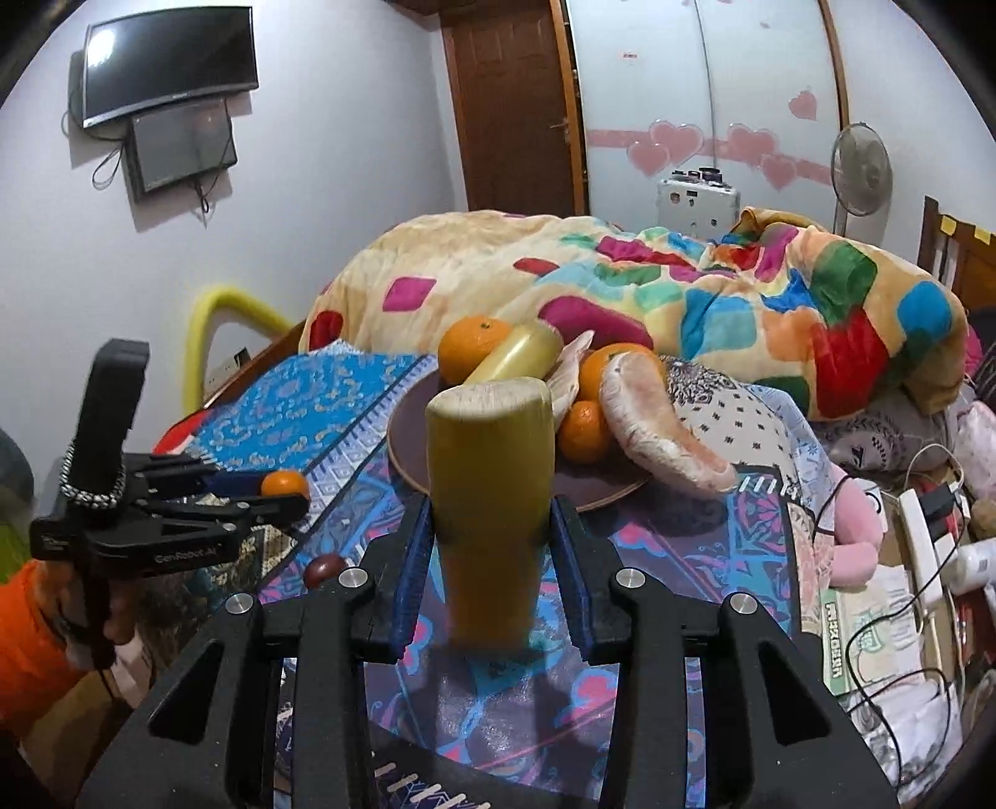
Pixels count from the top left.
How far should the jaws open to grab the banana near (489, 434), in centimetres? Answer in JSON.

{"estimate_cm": 3.3}

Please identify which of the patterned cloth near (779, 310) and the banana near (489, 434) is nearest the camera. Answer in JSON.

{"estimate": "banana"}

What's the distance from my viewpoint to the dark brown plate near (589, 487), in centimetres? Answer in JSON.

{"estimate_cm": 20.7}

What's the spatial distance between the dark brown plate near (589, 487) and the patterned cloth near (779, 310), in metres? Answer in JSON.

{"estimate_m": 0.508}

